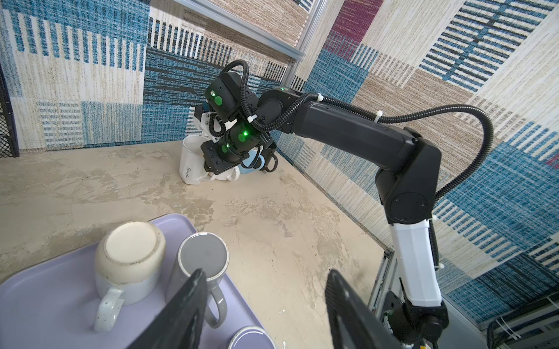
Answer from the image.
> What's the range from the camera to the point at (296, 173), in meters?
0.838
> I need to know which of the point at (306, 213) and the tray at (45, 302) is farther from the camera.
point at (306, 213)
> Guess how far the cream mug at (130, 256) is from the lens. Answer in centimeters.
26.9
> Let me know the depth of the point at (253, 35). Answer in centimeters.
59.1
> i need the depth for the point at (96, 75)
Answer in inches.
17.6
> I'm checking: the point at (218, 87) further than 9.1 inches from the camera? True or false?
true
